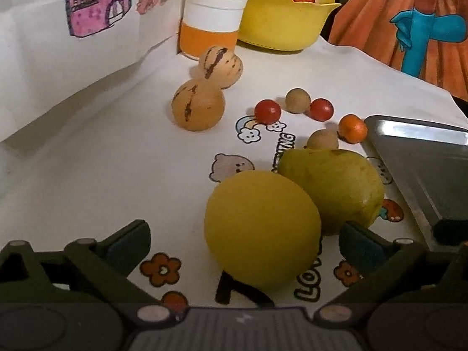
Q1. What's the actual width across the round yellow lemon-like fruit at (x=261, y=221)? No need to be exact. Answer in a sentence.
A1. To fit around the round yellow lemon-like fruit at (x=261, y=221), the fingers should spread 0.05 m.

Q2. Compare the round yellow lemon-like fruit at (x=261, y=221) with the yellow-green pear-shaped fruit at (x=340, y=181): which one is closer to the camera? Answer in a sentence.
A2. Between the round yellow lemon-like fruit at (x=261, y=221) and the yellow-green pear-shaped fruit at (x=340, y=181), the one closer to the camera is the round yellow lemon-like fruit.

Q3. So how far away from us is the yellow bowl in this picture? No need to be exact. Answer in a sentence.
A3. From the viewpoint of this photo, the yellow bowl is 0.43 m away.

Q4. need distance the yellow bowl at (x=275, y=22) to the round yellow lemon-like fruit at (x=261, y=221)
No need to be exact. Answer in a sentence.
A4. The direct distance between the yellow bowl at (x=275, y=22) and the round yellow lemon-like fruit at (x=261, y=221) works out to 0.36 m.

Q5. how far away is the tray at (x=447, y=174) from the yellow-green pear-shaped fruit at (x=340, y=181)
No need to be exact. Answer in a sentence.
A5. Measured point to point, the yellow-green pear-shaped fruit at (x=340, y=181) and the tray at (x=447, y=174) are 0.20 m apart.

Q6. Depth estimate for the tray, please. No need to be exact. Answer in a sentence.
A6. The distance between the lens and the tray is 0.28 m.

